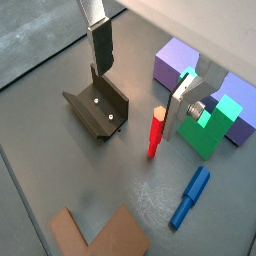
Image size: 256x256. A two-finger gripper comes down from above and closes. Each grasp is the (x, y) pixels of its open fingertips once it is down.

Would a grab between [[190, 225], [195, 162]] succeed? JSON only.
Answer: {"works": false, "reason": "blocked"}

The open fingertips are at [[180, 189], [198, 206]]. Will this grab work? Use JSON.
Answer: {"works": true}

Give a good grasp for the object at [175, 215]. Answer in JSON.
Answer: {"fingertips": [[178, 186], [199, 210]]}

